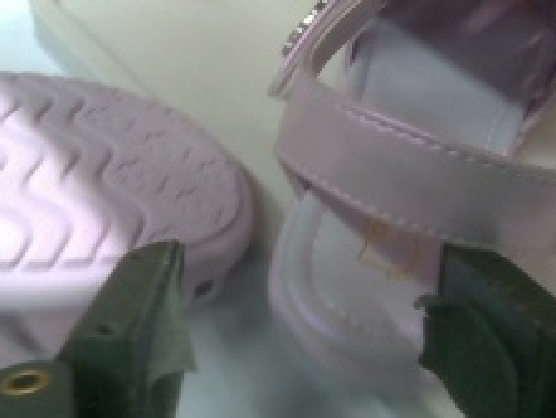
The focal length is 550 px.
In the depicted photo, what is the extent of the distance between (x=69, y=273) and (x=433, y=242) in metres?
0.083

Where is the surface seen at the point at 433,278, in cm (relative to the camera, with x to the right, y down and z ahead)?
(3.6, 1.6, 12.7)

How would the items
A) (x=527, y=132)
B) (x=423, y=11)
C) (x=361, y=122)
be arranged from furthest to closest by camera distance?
(x=423, y=11), (x=527, y=132), (x=361, y=122)

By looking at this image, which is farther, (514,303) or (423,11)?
(423,11)

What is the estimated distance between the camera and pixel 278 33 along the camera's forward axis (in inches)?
8.45

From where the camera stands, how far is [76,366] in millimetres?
65

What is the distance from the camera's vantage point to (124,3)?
0.705ft

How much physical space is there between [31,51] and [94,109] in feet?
0.311

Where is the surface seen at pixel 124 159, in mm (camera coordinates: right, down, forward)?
(-35, -11, 124)

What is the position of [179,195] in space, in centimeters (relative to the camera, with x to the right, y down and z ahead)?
(-2.2, -0.3, 12.3)

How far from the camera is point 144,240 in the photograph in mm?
111

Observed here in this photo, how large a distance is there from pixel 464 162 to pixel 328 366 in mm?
53

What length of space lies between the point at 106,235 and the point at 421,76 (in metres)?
0.126

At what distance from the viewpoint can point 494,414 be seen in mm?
78

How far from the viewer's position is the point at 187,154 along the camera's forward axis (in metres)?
0.134

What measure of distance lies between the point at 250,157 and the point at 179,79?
4.3 cm

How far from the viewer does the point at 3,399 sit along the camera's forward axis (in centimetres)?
5.8

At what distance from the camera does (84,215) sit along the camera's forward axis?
4.32 inches

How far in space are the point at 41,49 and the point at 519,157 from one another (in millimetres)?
178

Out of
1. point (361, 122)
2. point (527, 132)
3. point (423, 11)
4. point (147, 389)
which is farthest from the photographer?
point (423, 11)

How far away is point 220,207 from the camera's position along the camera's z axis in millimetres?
126

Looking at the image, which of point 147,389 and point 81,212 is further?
point 81,212

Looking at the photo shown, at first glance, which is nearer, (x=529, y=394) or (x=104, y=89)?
(x=529, y=394)
